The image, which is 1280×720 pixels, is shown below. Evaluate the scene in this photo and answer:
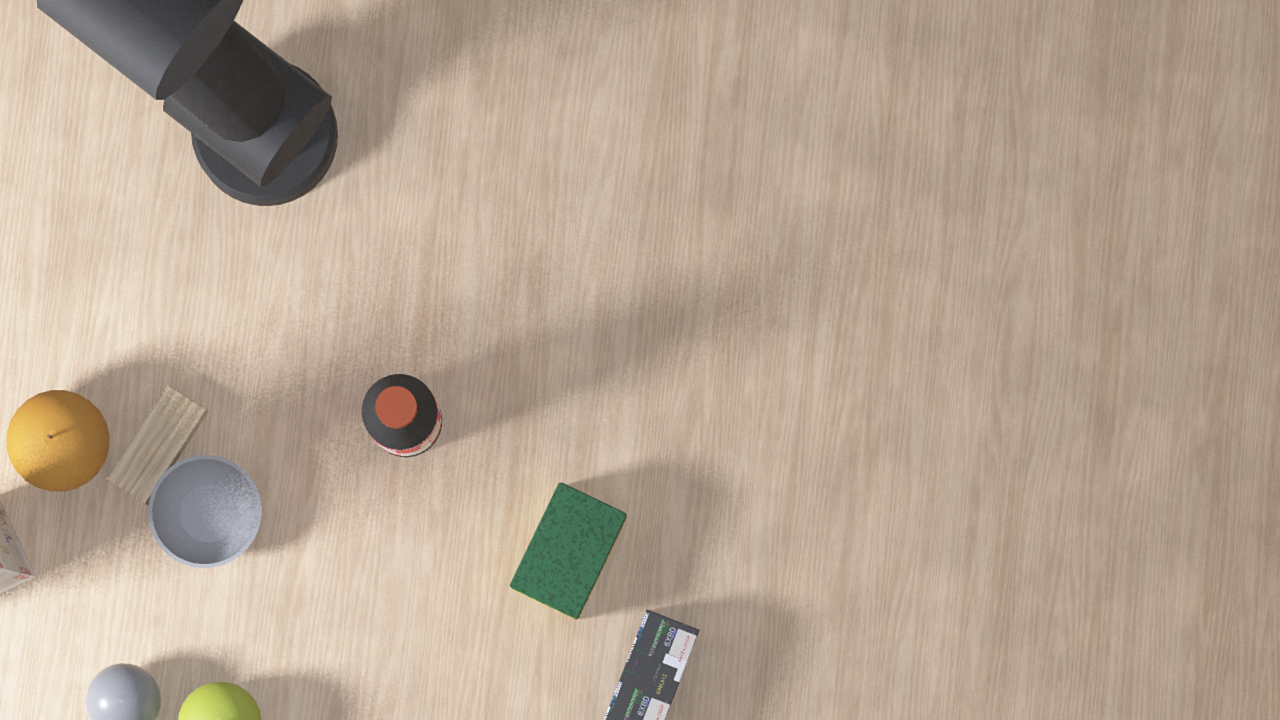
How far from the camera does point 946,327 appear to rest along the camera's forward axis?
2752 mm

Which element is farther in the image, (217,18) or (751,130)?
(751,130)

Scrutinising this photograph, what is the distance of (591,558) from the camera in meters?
2.69

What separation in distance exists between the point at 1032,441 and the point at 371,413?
1.681ft

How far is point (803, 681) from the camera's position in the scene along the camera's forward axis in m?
2.72

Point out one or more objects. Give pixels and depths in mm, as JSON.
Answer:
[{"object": "ball", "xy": [123, 694], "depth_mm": 2663}, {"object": "block", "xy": [157, 444], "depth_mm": 2718}]

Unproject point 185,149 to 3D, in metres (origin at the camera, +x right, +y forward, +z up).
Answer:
(-0.352, 2.760, 0.163)

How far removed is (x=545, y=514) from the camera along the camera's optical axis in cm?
269.4

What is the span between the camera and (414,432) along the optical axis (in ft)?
8.65

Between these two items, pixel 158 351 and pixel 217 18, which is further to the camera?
pixel 158 351

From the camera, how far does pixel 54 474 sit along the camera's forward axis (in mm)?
2673

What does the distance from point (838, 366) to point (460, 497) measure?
1.010 feet

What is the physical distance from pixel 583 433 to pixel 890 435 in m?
0.24

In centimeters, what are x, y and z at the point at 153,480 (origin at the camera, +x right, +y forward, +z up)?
(-37.1, 271.5, -9.2)

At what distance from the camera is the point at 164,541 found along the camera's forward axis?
8.879 feet

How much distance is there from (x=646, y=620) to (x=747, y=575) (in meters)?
0.09

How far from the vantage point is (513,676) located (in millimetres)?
2722
